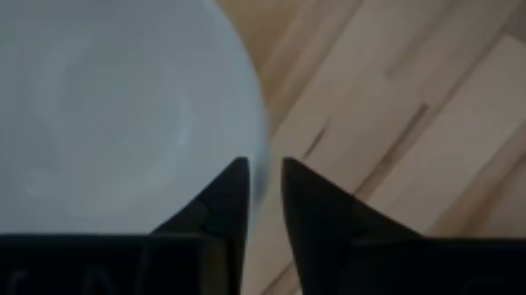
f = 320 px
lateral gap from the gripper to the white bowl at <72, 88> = 10.2 centimetres to the left
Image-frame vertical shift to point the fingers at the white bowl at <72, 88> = Up
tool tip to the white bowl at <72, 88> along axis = 7.1 centimetres
